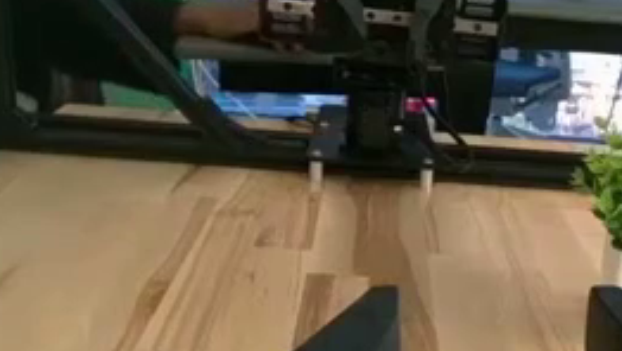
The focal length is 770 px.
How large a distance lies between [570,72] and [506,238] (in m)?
1.607

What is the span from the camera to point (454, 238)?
0.636m

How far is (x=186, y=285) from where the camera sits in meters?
0.538

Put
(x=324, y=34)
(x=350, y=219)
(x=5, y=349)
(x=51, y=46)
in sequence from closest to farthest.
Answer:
(x=5, y=349) < (x=324, y=34) < (x=350, y=219) < (x=51, y=46)

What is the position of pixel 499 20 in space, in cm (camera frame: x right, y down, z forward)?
(14.6, -12.0, 57.9)

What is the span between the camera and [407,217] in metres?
0.673

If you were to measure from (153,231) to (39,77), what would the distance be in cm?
26.9

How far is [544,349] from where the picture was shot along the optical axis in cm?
46.8

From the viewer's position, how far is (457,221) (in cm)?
67.2

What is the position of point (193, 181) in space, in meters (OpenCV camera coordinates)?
(-0.105, 0.006, 0.739)

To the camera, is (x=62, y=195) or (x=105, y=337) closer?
(x=105, y=337)

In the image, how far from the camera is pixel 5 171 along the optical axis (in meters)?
0.746

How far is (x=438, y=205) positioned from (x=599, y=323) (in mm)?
620

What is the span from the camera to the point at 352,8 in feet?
1.804

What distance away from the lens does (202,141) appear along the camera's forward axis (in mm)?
798

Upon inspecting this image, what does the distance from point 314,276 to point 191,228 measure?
126 millimetres

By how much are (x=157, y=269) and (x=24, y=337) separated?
4.33 inches

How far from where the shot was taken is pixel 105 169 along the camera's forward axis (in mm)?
765

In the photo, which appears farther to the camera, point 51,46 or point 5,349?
point 51,46

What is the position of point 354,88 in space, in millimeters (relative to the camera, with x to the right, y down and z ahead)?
(45, -84, 748)

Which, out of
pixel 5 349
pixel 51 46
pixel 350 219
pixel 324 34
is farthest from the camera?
pixel 51 46

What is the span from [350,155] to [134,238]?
0.237 meters
